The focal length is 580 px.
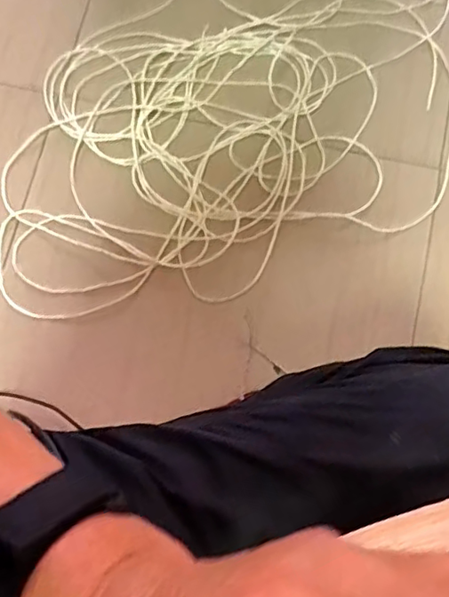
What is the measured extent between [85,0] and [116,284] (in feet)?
1.807

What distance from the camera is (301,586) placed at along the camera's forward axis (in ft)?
0.435

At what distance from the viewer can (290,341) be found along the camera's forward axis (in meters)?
0.836

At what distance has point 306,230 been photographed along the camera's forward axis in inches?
33.25

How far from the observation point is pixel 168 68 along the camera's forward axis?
3.013 ft

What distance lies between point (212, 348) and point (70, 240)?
25.8 cm

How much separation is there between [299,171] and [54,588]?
29.62 inches

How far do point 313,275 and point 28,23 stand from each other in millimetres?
684

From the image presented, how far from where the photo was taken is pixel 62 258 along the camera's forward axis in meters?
0.844

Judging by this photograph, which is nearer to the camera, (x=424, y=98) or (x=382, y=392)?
(x=382, y=392)

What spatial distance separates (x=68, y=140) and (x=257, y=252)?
0.336m

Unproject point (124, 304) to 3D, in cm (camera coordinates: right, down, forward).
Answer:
(-14.1, 0.8, 83.3)

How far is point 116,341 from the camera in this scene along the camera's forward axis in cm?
83.0

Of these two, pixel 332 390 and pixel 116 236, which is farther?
pixel 116 236

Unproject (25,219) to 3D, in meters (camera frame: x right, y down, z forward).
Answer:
(-0.290, -0.115, 0.859)

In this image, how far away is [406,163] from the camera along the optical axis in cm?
87.2

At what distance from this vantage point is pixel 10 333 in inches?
32.90

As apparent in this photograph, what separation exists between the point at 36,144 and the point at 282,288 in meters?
0.436

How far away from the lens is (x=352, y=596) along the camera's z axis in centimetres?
13.2

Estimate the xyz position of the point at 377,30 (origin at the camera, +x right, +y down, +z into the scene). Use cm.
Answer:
(24.5, -42.9, 92.3)
